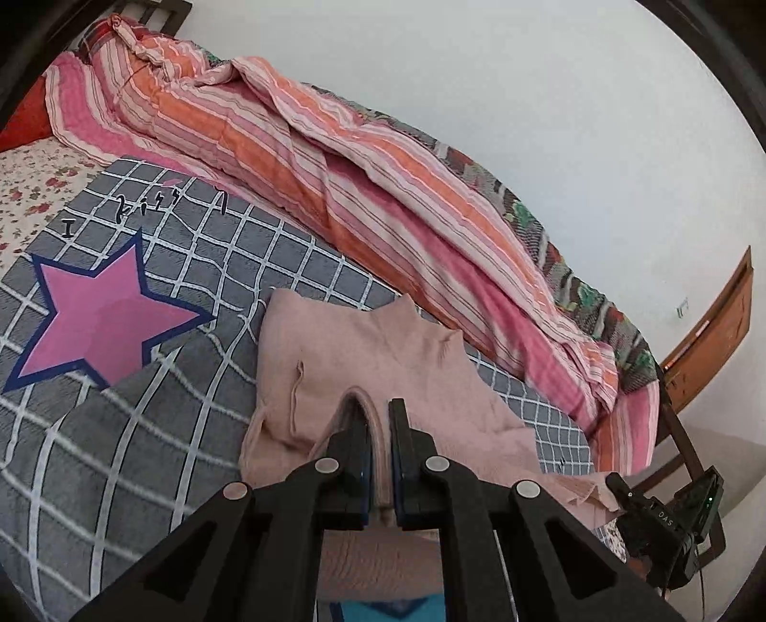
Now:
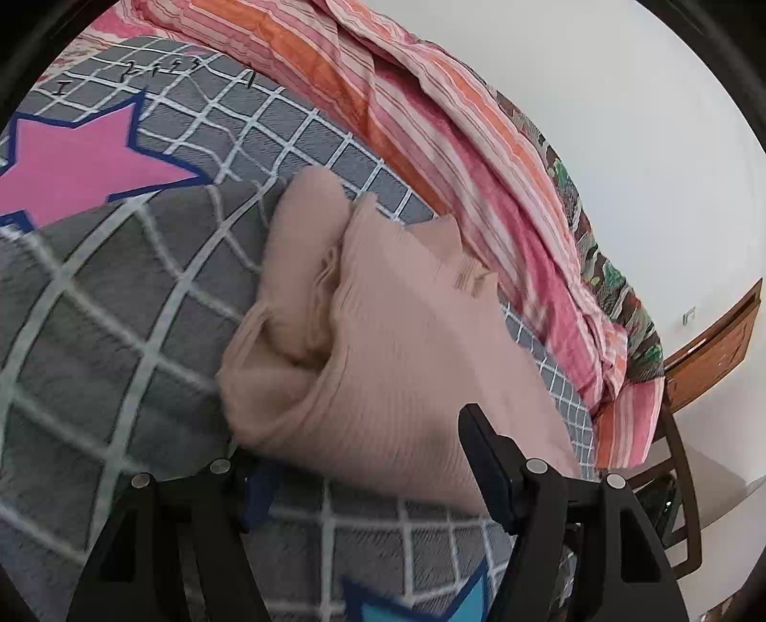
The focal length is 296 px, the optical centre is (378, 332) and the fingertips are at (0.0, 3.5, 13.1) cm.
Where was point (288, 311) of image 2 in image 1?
[279, 411]
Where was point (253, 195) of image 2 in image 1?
[242, 327]
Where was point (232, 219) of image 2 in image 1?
[231, 349]
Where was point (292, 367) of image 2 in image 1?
[287, 451]
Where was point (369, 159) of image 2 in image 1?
[332, 260]
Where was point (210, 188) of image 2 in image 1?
[211, 336]
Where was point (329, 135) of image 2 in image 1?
[295, 245]
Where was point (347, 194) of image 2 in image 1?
[318, 295]
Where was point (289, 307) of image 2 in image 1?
[279, 408]
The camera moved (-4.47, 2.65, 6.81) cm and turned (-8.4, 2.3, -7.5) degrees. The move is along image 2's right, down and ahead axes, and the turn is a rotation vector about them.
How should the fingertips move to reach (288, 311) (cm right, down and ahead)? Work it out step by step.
Same point in image 1: (279, 411)
Lens distortion: too large to triangulate
Depth by eye ≈ 12.5 cm
Right of the camera = (x − centre x) × depth ÷ focal length = (288 − 378) × 12.5 ÷ 296 = -3.8 cm
Down from the camera = (y − centre y) × depth ÷ focal length = (311 − 332) × 12.5 ÷ 296 = -0.9 cm
From the fingertips = (right, down, depth) − fingertips = (-3.8, -0.9, 12.5) − (0.0, 3.5, 13.1) = (-3.8, -4.4, -0.6) cm
If I closed now, would that point be between the fingertips? no
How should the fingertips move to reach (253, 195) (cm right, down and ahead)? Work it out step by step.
Same point in image 1: (242, 327)
Lens distortion: too large to triangulate
Depth by eye ≈ 14.3 cm
Right of the camera ≈ -7.1 cm
Down from the camera ≈ -7.8 cm
From the fingertips = (right, down, depth) − fingertips = (-7.1, -7.8, 14.3) − (0.0, 3.5, 13.1) = (-7.1, -11.3, 1.2) cm
If I closed now, would that point be between the fingertips? no
